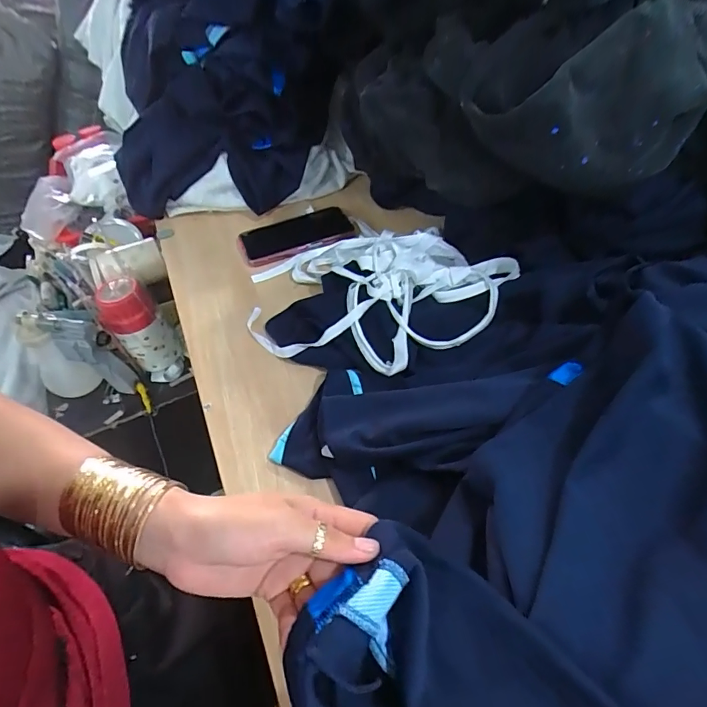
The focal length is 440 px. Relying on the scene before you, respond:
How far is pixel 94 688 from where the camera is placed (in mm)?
284

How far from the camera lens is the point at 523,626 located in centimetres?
26.5

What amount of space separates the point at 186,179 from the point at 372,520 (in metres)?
0.644

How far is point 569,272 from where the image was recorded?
0.474 meters

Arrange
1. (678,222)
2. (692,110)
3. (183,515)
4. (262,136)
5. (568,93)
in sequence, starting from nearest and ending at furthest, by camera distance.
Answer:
(183,515) → (568,93) → (692,110) → (678,222) → (262,136)

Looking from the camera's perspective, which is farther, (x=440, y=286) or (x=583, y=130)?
(x=440, y=286)

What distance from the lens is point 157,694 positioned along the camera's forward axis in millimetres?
307

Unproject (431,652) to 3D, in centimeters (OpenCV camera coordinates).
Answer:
(4.8, 18.2, 26.8)

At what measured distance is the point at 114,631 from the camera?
1.045ft

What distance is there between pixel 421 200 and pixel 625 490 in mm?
501

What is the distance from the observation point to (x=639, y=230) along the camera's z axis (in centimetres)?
50.5

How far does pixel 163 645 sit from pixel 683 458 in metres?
0.390

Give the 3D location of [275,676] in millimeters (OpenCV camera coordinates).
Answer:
(-56, 234, 317)

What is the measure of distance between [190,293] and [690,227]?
0.606 m

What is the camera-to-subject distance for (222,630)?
0.363 metres

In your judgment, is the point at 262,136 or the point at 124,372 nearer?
the point at 262,136

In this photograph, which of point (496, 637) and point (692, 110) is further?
point (692, 110)

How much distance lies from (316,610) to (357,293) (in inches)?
13.64

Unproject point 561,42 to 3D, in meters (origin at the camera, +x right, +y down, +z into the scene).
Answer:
(0.190, -0.284, 0.400)

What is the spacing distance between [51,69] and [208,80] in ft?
6.243

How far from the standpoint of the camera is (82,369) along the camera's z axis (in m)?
0.856

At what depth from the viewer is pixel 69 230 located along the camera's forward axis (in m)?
1.093

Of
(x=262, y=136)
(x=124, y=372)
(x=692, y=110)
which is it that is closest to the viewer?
(x=692, y=110)
